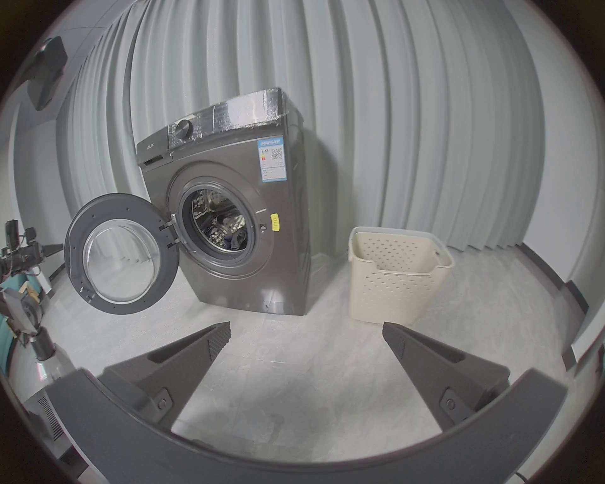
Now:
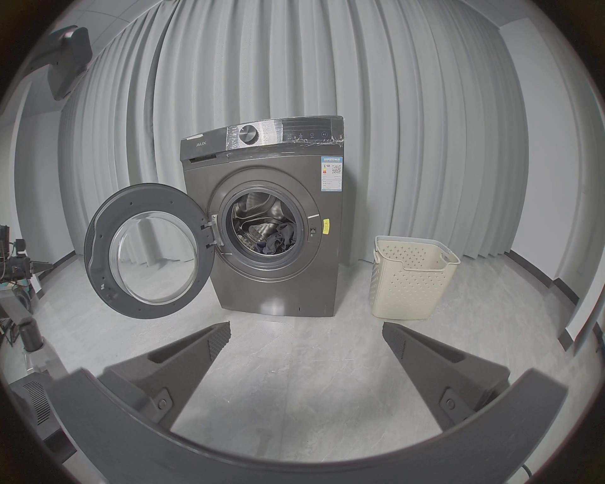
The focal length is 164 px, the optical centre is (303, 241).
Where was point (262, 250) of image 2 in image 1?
[229, 245]
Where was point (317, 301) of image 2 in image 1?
[283, 299]
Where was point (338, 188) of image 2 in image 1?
[282, 177]
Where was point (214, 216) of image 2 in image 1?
[173, 215]
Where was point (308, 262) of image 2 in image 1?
[264, 260]
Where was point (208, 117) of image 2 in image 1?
[179, 109]
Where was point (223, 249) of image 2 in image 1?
[188, 246]
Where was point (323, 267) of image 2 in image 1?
[281, 266]
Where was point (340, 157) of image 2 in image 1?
[280, 138]
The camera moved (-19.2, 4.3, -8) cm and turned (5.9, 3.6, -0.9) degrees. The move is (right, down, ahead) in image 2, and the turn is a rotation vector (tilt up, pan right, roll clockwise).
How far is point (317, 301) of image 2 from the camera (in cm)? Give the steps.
In image 1: (283, 299)
Lens distortion: small
Corrected for the turn = (283, 299) rotated by (-5.9, -3.6, 0.9) degrees = (270, 319)
Parallax in x = 270 - 317 = -47 px
Pixels from centre = 270 - 303 = -33 px
Depth = (focal length × move right - pixels from centre × move ahead) / parallax = (164 × (-19.2) - (-33) × (-8)) / (-47) = (-3148.8 - 264) / (-47) = -3412.8 / (-47) = 72.6 cm
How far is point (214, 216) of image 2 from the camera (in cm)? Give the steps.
In image 1: (173, 215)
Lens distortion: too large to triangulate
Depth ≈ 58.9 cm
